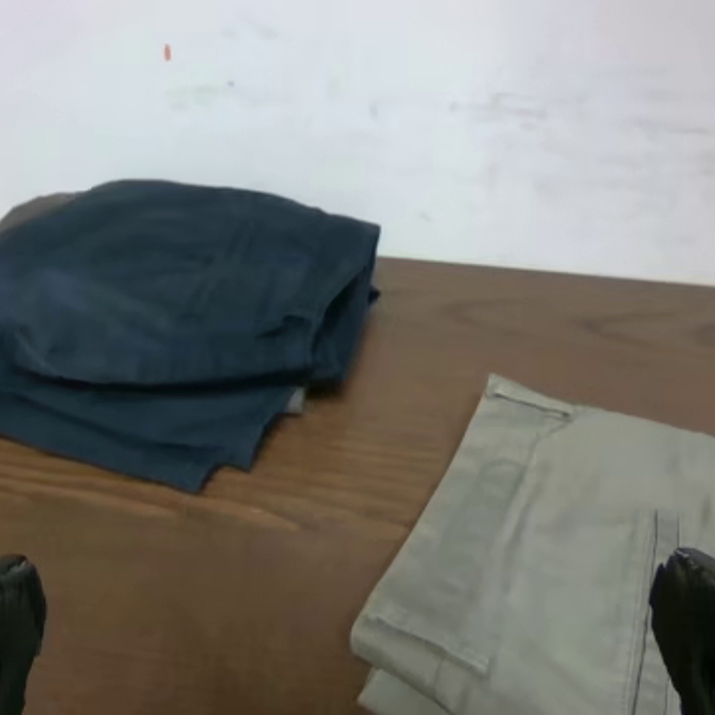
> Does the fabric @ (128, 330) lie closer than 20 cm to the tips of the claw?
No
